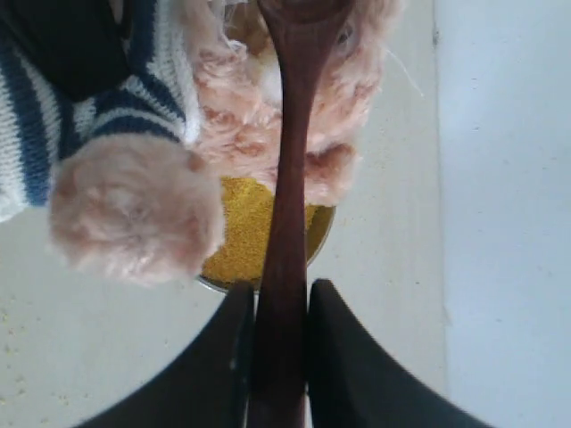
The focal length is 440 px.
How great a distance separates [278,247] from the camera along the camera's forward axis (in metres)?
0.10

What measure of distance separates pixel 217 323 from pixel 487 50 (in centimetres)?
46.2

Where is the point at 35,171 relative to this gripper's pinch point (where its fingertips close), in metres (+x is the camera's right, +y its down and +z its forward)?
(-0.078, -0.039, 0.020)

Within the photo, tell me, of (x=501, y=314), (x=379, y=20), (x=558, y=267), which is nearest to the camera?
(x=379, y=20)

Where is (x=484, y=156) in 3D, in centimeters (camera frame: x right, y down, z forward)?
(21.3, -4.1, 47.1)

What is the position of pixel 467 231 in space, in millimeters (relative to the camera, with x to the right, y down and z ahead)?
(206, 41, 497)

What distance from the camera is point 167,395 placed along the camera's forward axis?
6.6 cm

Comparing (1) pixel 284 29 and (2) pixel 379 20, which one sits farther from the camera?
(2) pixel 379 20

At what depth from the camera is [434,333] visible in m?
0.52

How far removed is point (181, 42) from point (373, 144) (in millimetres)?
322

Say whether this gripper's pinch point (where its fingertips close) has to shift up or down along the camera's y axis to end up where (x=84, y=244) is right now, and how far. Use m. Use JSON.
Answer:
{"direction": "up", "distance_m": 0.020}

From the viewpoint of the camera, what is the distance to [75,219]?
4.29 inches

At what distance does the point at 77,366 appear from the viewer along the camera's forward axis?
0.936 feet

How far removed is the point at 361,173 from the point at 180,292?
0.699 ft

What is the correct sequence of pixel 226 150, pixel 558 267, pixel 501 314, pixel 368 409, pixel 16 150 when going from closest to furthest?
1. pixel 368 409
2. pixel 16 150
3. pixel 226 150
4. pixel 558 267
5. pixel 501 314

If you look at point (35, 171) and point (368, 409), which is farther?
point (35, 171)

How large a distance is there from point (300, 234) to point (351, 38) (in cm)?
9.3

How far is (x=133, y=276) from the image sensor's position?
0.368 ft

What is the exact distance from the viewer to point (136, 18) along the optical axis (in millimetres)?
153

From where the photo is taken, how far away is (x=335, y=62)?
6.64 inches

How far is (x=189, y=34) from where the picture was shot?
0.15m

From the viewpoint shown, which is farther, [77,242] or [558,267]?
[558,267]

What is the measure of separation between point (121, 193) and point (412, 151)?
42.1 centimetres

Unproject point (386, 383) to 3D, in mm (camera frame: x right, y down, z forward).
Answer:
(17, 31, 72)

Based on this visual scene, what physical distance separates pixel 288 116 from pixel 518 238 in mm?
415

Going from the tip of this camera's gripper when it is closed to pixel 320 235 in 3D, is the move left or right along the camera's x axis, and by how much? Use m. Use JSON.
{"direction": "right", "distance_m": 0.028}

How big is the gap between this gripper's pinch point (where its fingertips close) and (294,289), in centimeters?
2.2
